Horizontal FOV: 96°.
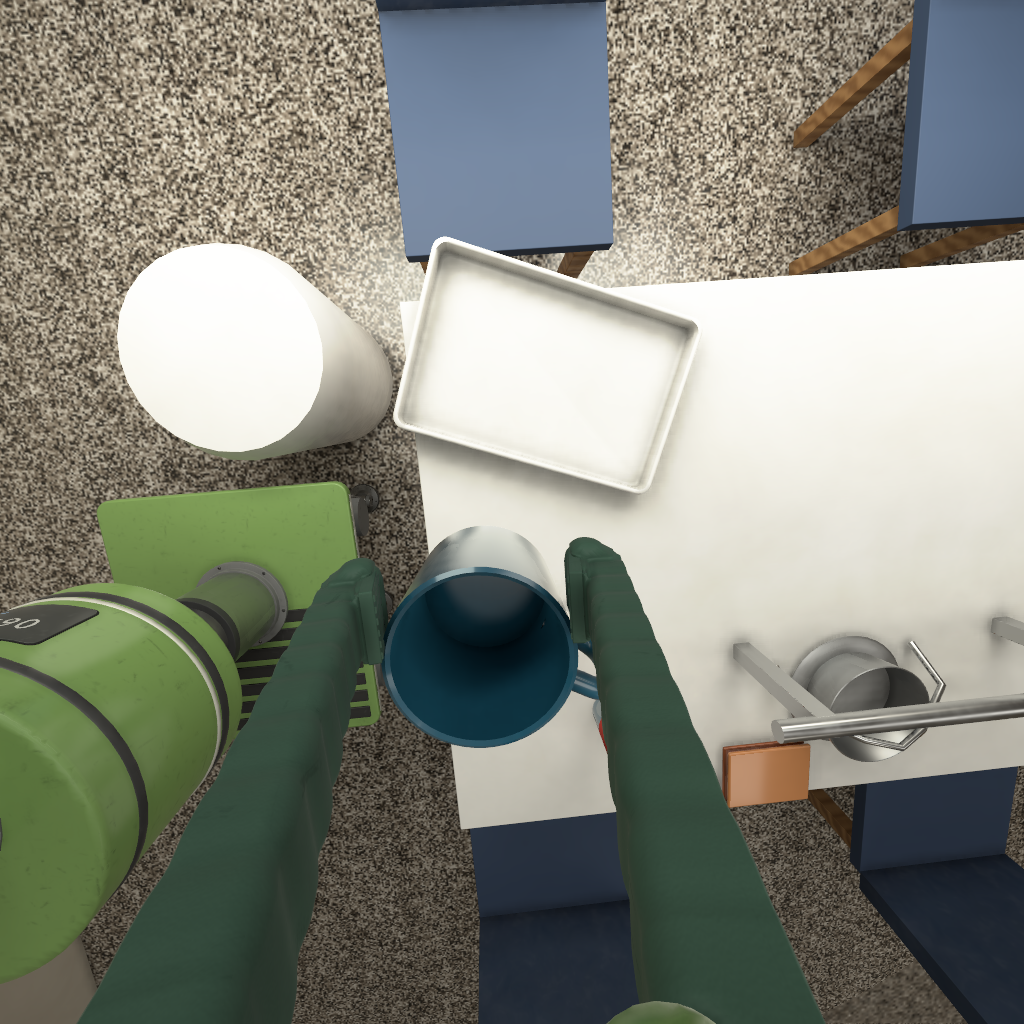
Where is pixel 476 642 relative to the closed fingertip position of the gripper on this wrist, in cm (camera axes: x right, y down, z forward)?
(-0.6, 4.8, 7.5)

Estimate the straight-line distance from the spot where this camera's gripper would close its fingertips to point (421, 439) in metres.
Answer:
0.56

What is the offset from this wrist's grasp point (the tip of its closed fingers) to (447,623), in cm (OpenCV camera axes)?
(-2.4, 3.4, 7.2)

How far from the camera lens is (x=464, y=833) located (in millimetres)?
1762

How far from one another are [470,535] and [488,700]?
90 millimetres

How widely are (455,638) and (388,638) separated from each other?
103 millimetres

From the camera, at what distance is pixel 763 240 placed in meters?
1.42

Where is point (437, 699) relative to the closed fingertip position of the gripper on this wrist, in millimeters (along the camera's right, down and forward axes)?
(-21, 58, 8)

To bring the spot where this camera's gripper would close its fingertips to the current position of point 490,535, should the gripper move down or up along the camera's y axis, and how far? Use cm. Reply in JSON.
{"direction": "up", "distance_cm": 2.5}

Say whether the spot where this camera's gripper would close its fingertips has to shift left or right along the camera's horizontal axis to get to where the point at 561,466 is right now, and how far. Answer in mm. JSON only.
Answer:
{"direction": "right", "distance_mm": 99}

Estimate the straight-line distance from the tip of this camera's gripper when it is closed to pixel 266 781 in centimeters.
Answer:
14.4

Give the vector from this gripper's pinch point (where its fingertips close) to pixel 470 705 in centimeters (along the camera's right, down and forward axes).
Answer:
(-0.4, 6.4, 1.4)

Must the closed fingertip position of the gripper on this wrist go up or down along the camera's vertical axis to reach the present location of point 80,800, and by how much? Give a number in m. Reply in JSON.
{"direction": "down", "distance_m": 0.229}

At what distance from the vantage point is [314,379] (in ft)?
2.81

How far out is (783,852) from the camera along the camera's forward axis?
1862 millimetres

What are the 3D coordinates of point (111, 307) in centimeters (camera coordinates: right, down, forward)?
(-117.5, -60.0, 135.6)

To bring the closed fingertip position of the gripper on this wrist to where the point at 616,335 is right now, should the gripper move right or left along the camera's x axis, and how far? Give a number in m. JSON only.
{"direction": "right", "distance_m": 0.183}

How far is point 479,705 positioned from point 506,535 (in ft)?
0.31

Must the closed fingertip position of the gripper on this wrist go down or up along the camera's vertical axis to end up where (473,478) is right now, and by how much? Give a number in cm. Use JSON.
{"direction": "up", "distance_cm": 9.4}

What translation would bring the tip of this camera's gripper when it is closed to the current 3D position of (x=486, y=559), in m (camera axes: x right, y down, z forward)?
(0.006, -0.016, -0.015)
